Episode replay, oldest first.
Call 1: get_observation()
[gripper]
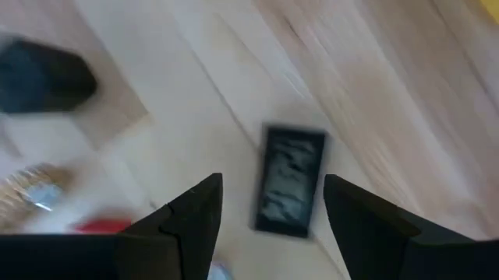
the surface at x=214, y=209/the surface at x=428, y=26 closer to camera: the surface at x=214, y=209
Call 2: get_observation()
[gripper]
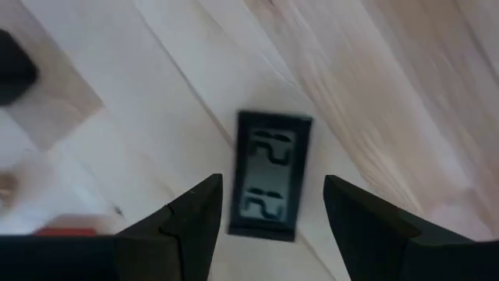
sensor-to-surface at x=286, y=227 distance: 4.9in
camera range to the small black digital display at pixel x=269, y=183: 4.8in
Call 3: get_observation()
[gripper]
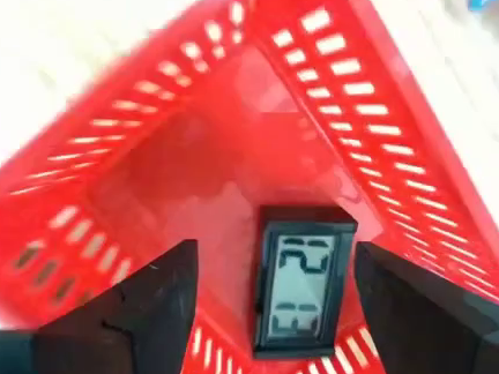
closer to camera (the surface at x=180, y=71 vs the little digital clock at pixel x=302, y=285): the surface at x=180, y=71
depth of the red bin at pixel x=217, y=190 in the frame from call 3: 5.8in
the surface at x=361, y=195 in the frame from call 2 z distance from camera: 3.3in
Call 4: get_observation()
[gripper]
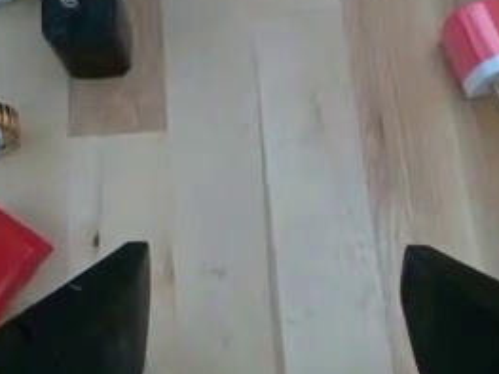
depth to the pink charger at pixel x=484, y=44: 10.5in
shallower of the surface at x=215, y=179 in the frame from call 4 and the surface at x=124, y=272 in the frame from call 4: the surface at x=124, y=272 in the frame from call 4
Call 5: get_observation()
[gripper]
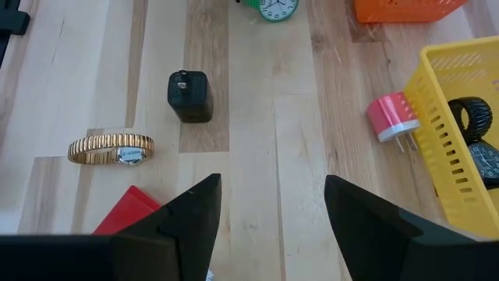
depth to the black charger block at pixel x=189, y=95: 8.1in
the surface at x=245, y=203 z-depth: 8.6in
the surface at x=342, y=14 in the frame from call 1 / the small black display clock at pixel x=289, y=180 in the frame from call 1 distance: 3.8in
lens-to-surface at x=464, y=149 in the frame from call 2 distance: 5.0in
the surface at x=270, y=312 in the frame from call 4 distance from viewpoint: 10.4in
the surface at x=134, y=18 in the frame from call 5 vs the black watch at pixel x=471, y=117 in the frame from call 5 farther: the surface at x=134, y=18 in the frame from call 5
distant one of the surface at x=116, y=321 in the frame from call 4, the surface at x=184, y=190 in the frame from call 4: the surface at x=184, y=190 in the frame from call 4
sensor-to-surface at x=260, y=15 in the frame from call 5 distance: 11.0in
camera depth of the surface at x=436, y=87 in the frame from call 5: 7.4in
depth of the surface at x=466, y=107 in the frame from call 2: 4.8in
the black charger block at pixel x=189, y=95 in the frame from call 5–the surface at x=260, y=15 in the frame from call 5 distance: 5.5in
